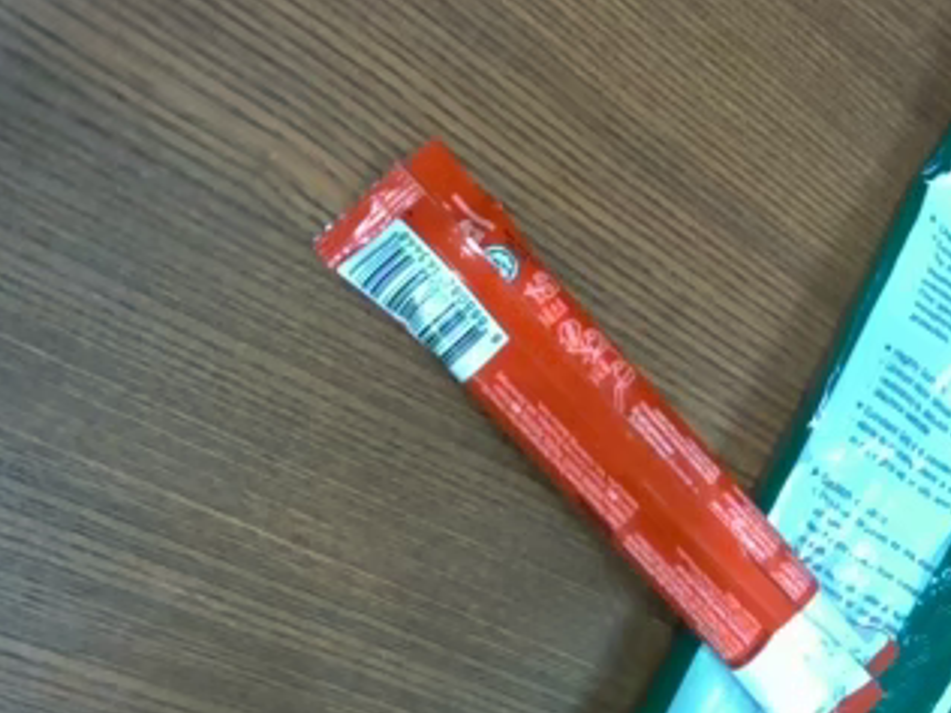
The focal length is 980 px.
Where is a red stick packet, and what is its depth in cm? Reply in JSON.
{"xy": [422, 245], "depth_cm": 19.3}
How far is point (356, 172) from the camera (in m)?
0.19
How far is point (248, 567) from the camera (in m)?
0.19
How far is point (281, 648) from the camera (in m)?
0.19
